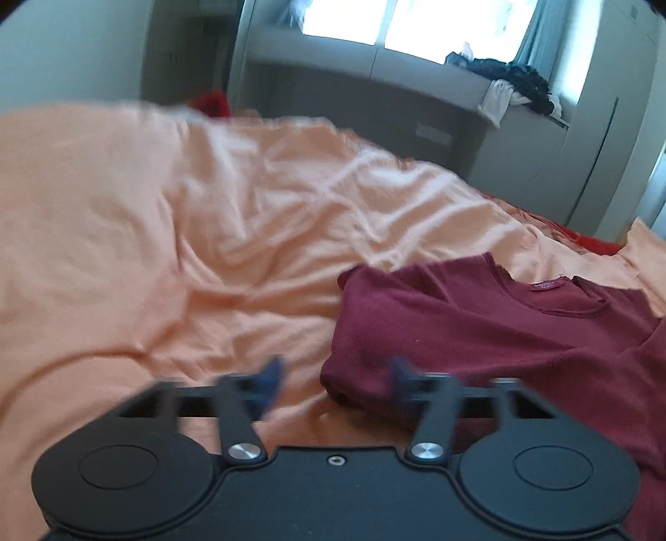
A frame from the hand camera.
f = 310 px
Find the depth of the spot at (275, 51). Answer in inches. 51.0
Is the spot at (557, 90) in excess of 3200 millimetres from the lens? no
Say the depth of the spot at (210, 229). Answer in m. 0.330
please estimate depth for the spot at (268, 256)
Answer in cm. 31.1
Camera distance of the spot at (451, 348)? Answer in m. 0.196
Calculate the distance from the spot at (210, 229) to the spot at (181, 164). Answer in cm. 22.9
